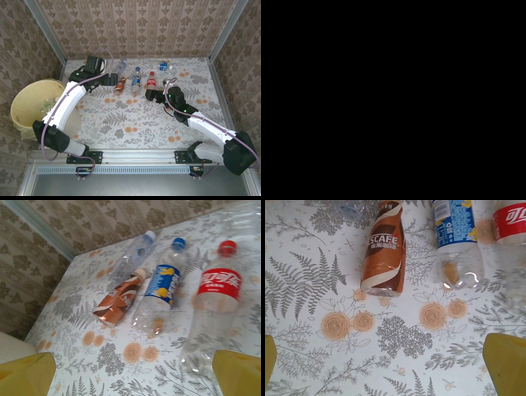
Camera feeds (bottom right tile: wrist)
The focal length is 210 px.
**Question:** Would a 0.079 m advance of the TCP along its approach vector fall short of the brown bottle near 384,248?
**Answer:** yes

